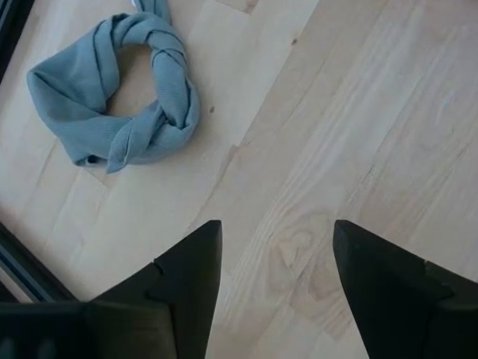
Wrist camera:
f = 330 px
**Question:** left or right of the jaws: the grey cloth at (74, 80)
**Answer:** left

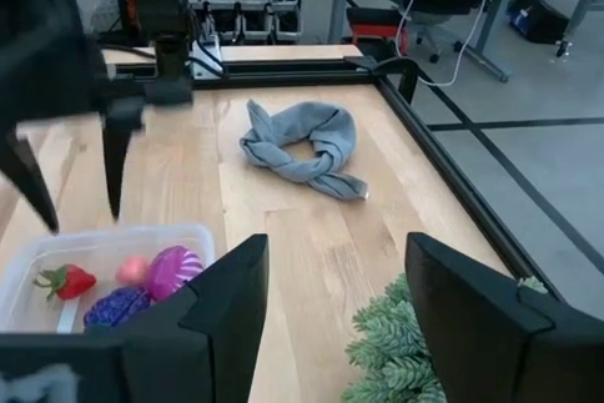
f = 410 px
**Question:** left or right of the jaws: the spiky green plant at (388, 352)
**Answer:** right

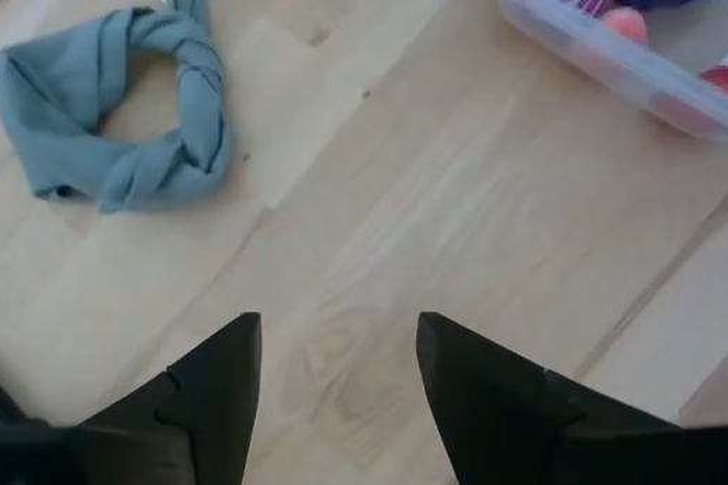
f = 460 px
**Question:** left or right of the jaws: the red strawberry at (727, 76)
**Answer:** right

